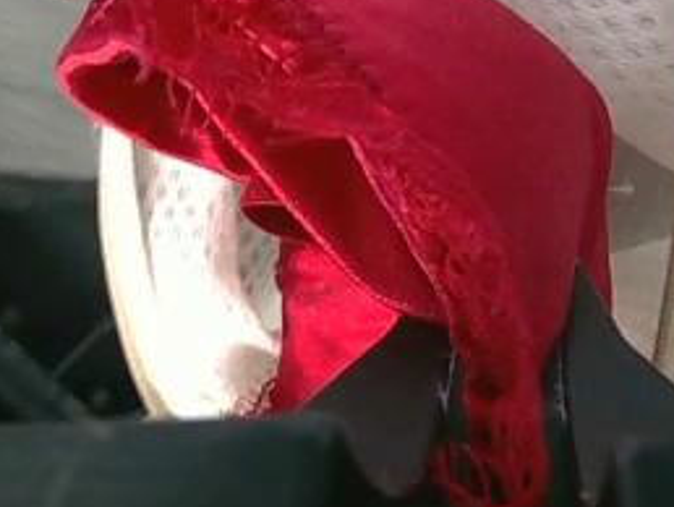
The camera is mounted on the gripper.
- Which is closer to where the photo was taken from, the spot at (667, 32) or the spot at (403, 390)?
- The spot at (403, 390).
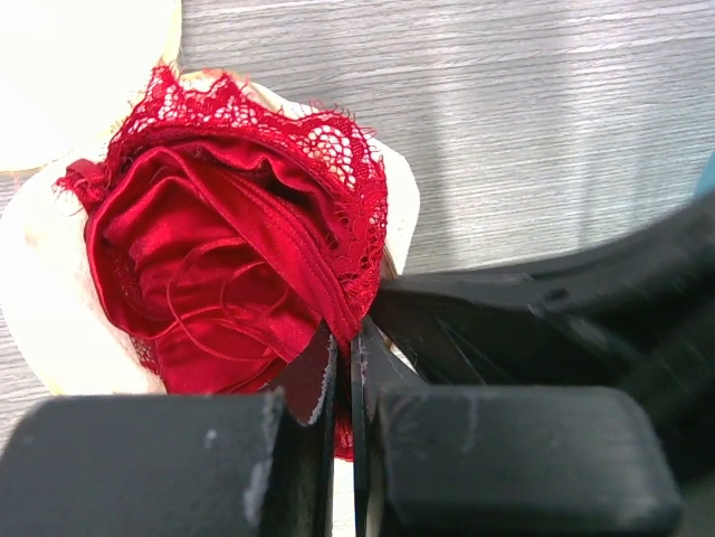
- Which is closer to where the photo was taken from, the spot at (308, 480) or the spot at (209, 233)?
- The spot at (308, 480).
